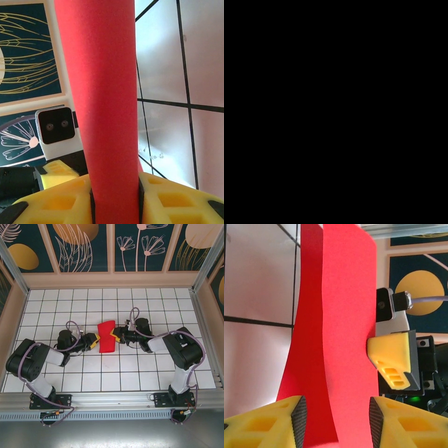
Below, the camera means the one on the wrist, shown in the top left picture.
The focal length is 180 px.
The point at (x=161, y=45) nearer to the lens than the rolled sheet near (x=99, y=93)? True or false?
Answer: False
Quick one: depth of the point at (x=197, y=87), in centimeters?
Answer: Around 14.5 centimeters
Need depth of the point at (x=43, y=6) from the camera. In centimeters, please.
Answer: Around 62.1 centimeters
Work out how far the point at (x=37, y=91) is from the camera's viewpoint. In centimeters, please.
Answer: Around 64.4 centimeters
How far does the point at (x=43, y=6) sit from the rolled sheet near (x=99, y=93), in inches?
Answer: Around 27.5 inches
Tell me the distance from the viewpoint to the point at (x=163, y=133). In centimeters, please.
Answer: Around 21.6 centimeters
